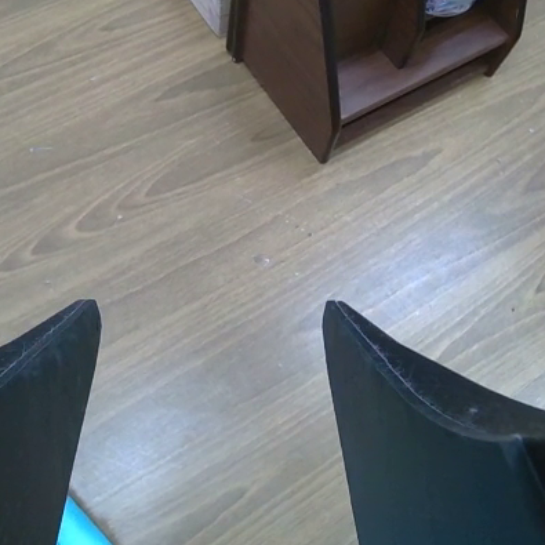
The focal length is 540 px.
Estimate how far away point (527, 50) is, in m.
0.48
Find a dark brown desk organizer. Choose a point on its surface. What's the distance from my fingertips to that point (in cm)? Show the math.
Where the fingertips would meet: pixel (209, 313), depth ≈ 14.9 cm
Dark brown desk organizer: pixel (309, 51), depth ≈ 35.9 cm
Ahead = object depth − fingertip depth = 35.9 − 14.9 = 21.0 cm
Right of the fingertips ≈ 5.8 cm
Down from the fingertips ≈ -14.8 cm
Total distance = √(ahead² + right² + down²) = √(21.0² + 5.8² + (-14.8)²) = 26.3 cm
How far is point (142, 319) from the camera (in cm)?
37.0
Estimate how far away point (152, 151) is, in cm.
42.6
